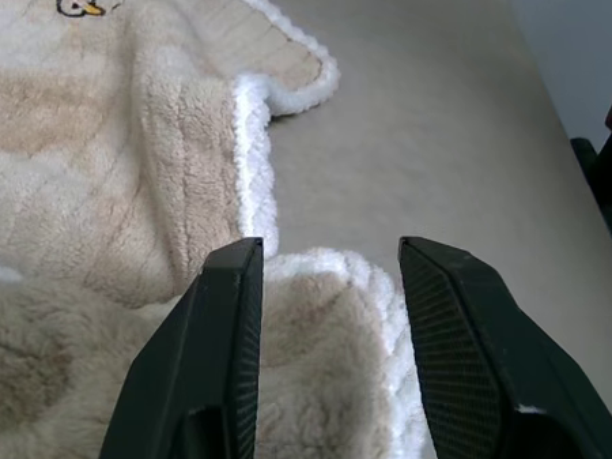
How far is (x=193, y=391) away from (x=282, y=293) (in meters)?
0.06

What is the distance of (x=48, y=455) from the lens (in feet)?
0.26

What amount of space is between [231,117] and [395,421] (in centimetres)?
10.8

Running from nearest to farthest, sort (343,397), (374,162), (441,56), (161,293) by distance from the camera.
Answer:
(343,397) < (161,293) < (374,162) < (441,56)

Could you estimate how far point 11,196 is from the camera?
14.7 centimetres

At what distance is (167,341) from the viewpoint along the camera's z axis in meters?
0.07

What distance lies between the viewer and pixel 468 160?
23.7cm

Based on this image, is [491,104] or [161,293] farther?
[491,104]

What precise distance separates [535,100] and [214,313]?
0.28 m

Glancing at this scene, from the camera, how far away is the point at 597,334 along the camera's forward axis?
0.625ft

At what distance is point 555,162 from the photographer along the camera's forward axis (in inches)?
10.14

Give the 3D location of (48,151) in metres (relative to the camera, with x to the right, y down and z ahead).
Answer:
(-0.082, -0.025, 0.166)

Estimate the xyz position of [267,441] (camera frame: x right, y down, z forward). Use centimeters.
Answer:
(-0.7, 3.6, 9.3)

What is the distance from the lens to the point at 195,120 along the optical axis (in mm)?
171

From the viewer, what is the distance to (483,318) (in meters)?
0.07

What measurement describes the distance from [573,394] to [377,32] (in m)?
0.26

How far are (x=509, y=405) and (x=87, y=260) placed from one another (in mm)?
115

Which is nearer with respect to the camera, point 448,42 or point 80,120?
point 80,120

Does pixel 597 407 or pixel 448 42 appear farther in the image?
pixel 448 42

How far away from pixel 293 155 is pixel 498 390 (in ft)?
0.49

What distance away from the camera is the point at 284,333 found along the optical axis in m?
0.12

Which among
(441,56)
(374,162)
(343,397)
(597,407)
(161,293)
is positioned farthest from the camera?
(441,56)

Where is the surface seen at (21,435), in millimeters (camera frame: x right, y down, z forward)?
(-45, 32, 82)
